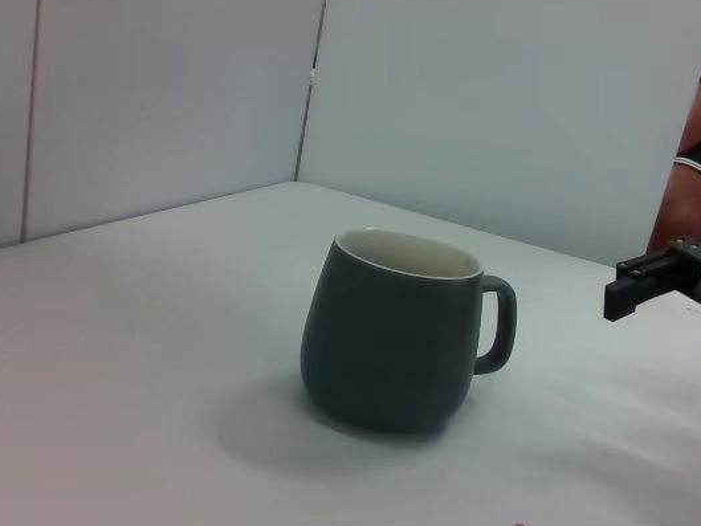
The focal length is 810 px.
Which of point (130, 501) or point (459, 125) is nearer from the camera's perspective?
point (130, 501)

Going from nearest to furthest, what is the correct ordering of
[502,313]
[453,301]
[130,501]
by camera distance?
[130,501]
[453,301]
[502,313]

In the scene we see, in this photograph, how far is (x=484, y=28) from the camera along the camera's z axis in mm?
828

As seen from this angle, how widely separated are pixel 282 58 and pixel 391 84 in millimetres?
128

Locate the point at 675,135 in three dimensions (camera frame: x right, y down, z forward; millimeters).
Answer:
(317, -125, 790)

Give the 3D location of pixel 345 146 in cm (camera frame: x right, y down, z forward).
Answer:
(-0.6, -13.2, 91.2)

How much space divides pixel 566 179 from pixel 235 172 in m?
0.340

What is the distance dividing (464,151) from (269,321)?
0.416 m

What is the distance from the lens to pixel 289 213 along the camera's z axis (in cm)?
78.6

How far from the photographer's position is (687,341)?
63.4 centimetres

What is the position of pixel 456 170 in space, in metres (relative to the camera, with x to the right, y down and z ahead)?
(0.115, -0.101, 0.873)

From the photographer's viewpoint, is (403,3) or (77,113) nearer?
(77,113)

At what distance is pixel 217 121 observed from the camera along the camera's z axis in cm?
74.8

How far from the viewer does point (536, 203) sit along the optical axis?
0.852 metres

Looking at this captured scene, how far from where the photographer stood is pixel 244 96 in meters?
0.775

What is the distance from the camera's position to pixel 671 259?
405 mm

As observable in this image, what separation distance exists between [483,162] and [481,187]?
0.027m

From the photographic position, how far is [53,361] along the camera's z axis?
1.384 feet

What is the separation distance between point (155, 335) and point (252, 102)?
37.7cm

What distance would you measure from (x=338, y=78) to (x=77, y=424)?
60.6cm

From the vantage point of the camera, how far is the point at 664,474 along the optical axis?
42.1 centimetres

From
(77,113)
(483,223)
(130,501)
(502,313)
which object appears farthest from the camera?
(483,223)
